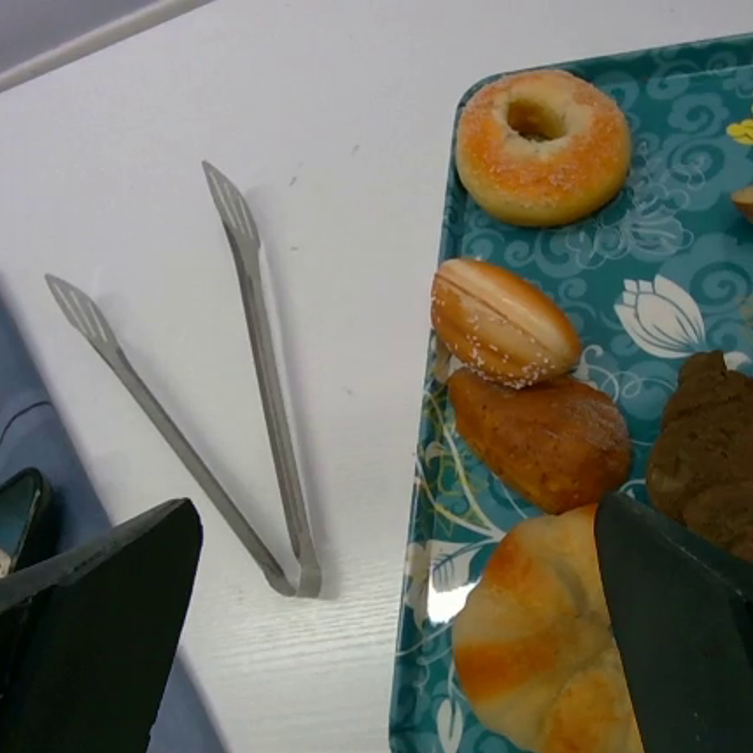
Horizontal position check: is the dark brown croissant right or left of the bread roll at (x=503, y=321) in the image? Right.
The dark brown croissant stays where it is. Does the darker brown roll at (x=540, y=440) need to be moved left or right to reach it? Right.
Is the bread roll at (x=503, y=321) too wide to fit between the fingers when they open to 90 millimetres? No.
Going by the photo, to move the twisted orange pastry to where the teal flowered tray at (x=682, y=298) is, would you go right or left? Right.
